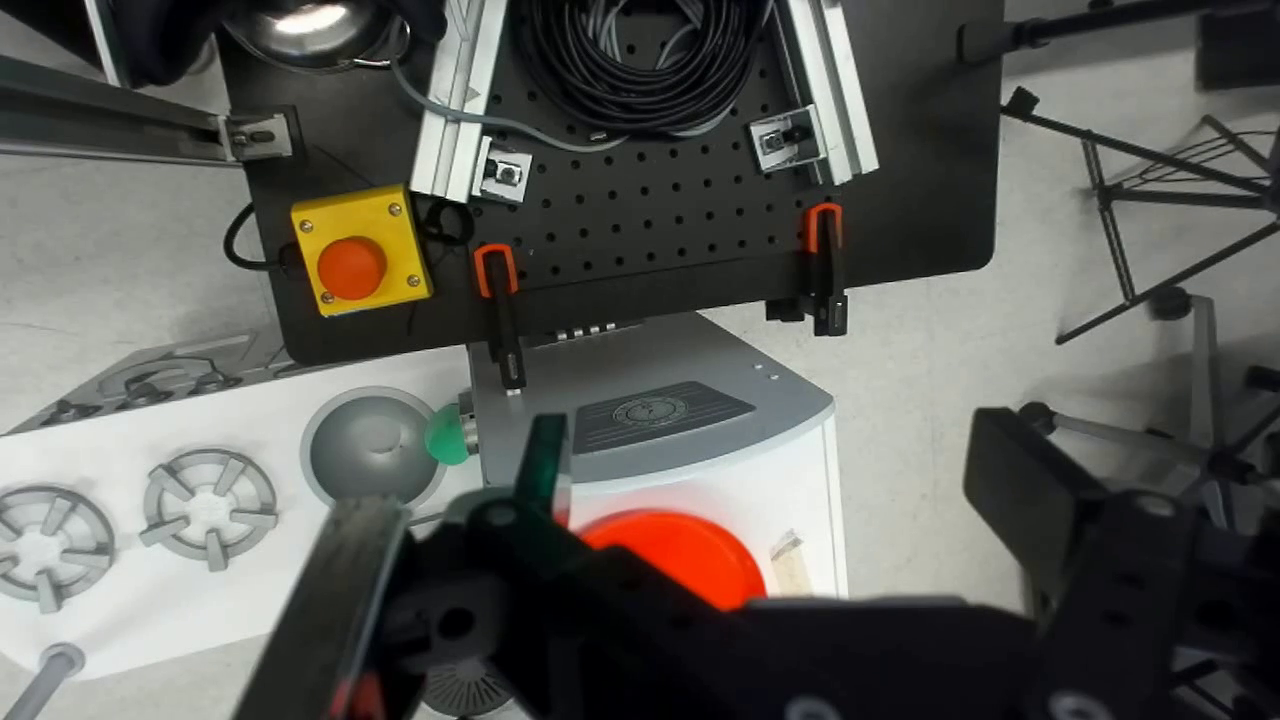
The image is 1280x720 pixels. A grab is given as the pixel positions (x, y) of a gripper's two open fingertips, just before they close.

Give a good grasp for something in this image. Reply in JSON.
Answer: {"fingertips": [[790, 273], [848, 262]]}

